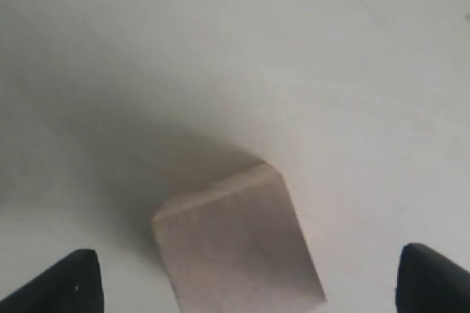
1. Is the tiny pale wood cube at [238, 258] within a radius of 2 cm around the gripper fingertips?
Yep.
